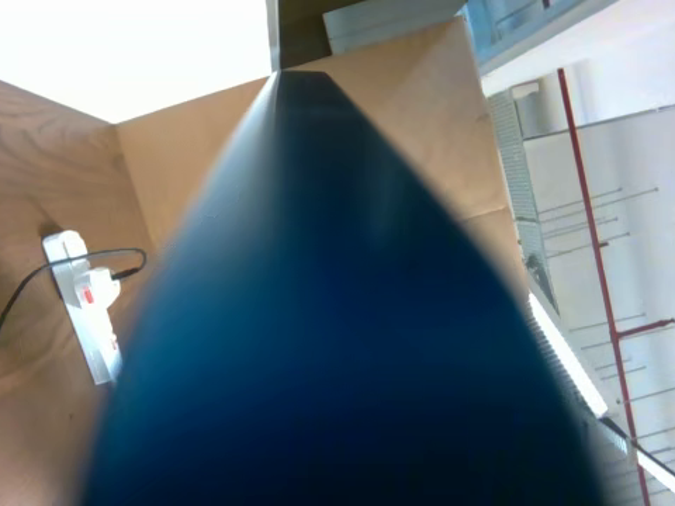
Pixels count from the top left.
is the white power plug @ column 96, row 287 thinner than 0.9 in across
No
